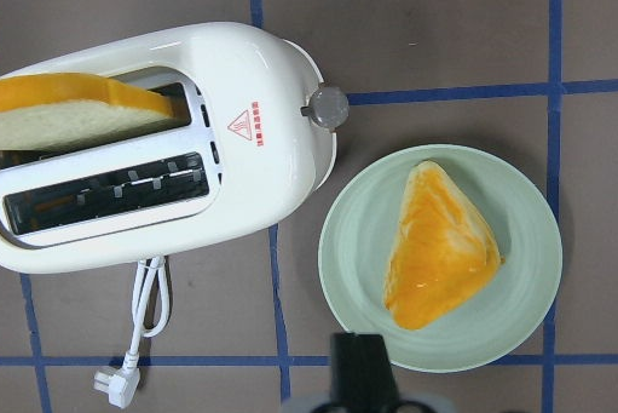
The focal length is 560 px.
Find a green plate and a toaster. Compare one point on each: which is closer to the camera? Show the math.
Green plate: at (494, 322), depth ≈ 48.6 cm
Toaster: at (206, 182), depth ≈ 33.1 cm
Depths: 33.1 < 48.6
Answer: toaster
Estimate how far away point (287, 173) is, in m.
0.317
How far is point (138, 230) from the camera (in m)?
0.333
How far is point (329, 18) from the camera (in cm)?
46.2
